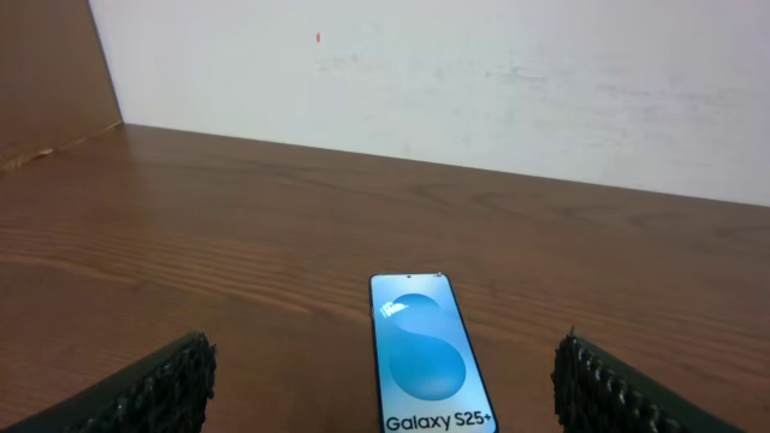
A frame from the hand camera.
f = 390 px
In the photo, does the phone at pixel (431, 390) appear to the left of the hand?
no
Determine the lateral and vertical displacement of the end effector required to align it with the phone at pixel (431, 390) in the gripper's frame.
Right: 3.0 cm / down: 15.0 cm.
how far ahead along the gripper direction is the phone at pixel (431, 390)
About 11.6 cm.
